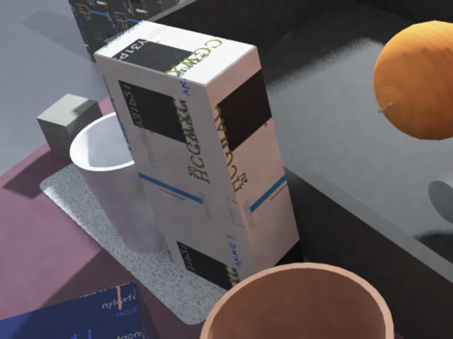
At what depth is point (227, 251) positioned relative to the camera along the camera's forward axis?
0.43 metres

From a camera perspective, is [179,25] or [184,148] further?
[179,25]

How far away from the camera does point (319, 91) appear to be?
0.62 metres

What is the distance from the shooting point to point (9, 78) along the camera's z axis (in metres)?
2.18

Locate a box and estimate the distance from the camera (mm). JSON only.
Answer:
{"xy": [203, 149], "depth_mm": 384}

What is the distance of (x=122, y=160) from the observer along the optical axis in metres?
0.52

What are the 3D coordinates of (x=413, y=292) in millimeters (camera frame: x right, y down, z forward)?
(94, 62, 374)

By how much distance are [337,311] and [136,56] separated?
0.17m

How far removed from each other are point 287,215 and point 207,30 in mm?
273

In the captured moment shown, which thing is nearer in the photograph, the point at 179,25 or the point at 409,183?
the point at 409,183

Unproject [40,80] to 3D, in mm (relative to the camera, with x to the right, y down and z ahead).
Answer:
(-530, -255, 2126)

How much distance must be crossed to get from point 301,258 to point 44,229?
0.21 metres

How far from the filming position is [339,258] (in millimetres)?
431

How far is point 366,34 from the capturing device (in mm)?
673

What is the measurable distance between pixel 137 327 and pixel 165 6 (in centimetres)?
150.0

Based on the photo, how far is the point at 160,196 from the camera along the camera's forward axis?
17.75 inches

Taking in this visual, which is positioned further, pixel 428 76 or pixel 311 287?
pixel 428 76

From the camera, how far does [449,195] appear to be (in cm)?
43.0
